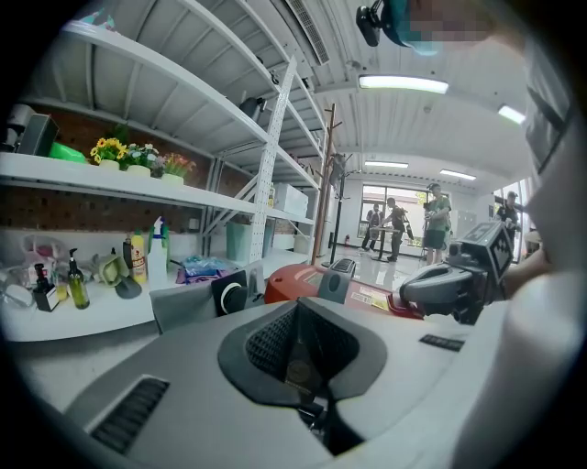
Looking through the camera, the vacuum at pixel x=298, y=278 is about 0.22 m away.
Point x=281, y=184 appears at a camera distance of 1.18 m.
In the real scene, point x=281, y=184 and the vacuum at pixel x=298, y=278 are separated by 1.09 m, point to point.
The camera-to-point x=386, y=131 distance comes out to 2.34 m.
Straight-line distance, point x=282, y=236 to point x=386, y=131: 3.22 m.
